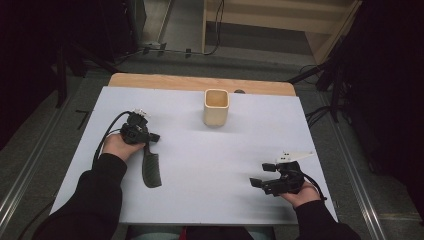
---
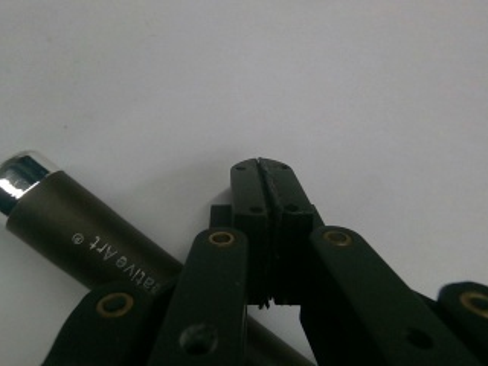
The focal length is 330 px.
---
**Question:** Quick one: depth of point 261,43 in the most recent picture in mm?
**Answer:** 132 millimetres

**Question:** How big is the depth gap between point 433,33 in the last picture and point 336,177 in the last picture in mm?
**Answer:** 39 millimetres

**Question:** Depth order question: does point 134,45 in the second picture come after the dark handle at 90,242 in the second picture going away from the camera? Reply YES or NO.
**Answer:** YES

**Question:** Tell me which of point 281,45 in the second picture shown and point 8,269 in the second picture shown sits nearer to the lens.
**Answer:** point 8,269 in the second picture shown

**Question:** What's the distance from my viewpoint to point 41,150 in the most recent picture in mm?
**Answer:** 96 millimetres

